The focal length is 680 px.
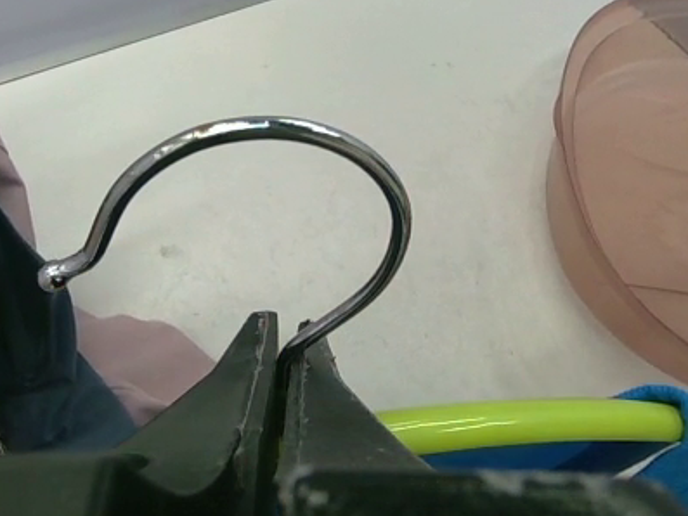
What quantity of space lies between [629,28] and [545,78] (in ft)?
0.334

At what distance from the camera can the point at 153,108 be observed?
678 millimetres

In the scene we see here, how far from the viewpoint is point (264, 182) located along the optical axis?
0.643 metres

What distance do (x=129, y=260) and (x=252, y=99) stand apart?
8.59 inches

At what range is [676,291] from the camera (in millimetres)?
621

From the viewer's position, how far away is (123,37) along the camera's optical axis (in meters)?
0.729

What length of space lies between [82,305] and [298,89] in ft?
1.027

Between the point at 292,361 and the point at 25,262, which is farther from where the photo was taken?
the point at 25,262

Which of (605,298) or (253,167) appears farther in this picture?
(253,167)

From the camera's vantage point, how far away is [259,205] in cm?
62.8

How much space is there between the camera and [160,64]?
2.323 feet

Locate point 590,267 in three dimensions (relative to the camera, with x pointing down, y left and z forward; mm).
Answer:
(7, -189, 534)

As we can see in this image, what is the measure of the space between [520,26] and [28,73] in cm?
54.5

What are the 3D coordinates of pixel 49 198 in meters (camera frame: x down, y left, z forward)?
(-0.055, 0.270, 0.611)

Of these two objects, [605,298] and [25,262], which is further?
[605,298]

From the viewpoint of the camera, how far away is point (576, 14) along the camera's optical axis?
809mm

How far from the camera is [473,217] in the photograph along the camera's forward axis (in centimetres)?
64.3

